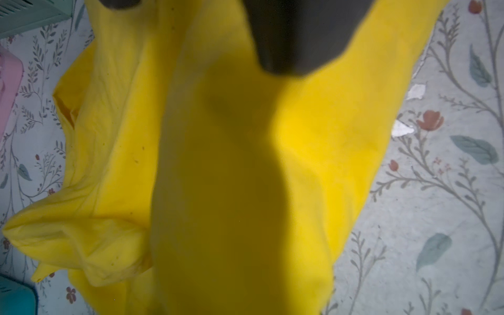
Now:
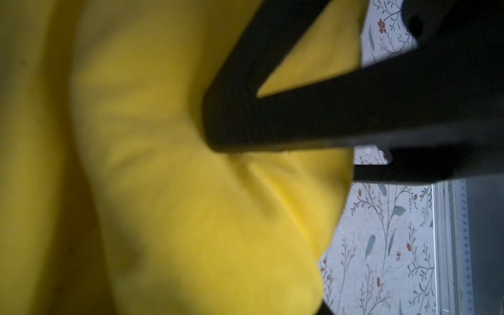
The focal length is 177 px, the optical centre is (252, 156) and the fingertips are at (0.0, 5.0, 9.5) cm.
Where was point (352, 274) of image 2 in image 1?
[380, 283]
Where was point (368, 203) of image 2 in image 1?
[418, 180]
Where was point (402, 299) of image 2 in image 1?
out of view
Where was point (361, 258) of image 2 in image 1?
[404, 265]
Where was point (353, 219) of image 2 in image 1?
[377, 206]
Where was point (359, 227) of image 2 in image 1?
[395, 218]
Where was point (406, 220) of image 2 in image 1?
out of view
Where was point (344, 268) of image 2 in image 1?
[358, 271]
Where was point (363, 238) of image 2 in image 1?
[408, 236]
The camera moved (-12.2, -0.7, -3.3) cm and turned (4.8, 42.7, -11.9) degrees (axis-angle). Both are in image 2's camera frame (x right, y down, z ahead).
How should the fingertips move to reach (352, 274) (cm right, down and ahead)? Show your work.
In image 1: (380, 283)
Lens distortion: small
Without the rotation = (380, 283) rotated by (-4.8, -42.7, 11.9) degrees = (208, 294)
Disparity in x = 208 - 352 = -144 px
Pixels from centre = 208 - 252 = -44 px
Depth = (focal length × move right - pixels from centre × move ahead) / disparity = (177 × (-12.2) - (-44) × (-3.3)) / (-144) = (-2159.4 - 145.2) / (-144) = -2304.6 / (-144) = 16.0 cm
Right of the camera ≈ 9.2 cm
Down from the camera ≈ 10.0 cm
Offset = (right, down, depth) - fingertips = (9.2, 10.0, 16.0) - (0.0, 5.0, 9.5) = (9.2, 5.0, 6.5) cm
Between the fingers? no
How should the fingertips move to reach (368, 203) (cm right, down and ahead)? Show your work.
In image 1: (418, 180)
Lens distortion: small
Without the rotation = (418, 180) rotated by (-4.8, -42.7, 11.9) degrees = (248, 201)
Disparity in x = 248 - 368 = -120 px
Pixels from centre = 248 - 252 = -4 px
Depth = (focal length × move right - pixels from centre × move ahead) / disparity = (177 × (-12.2) - (-4) × (-3.3)) / (-120) = (-2159.4 - 13.2) / (-120) = -2172.6 / (-120) = 18.1 cm
Right of the camera ≈ 11.9 cm
Down from the camera ≈ 4.4 cm
Offset = (right, down, depth) - fingertips = (11.9, 4.4, 18.1) - (0.0, 5.0, 9.5) = (11.9, -0.6, 8.6) cm
Between the fingers? no
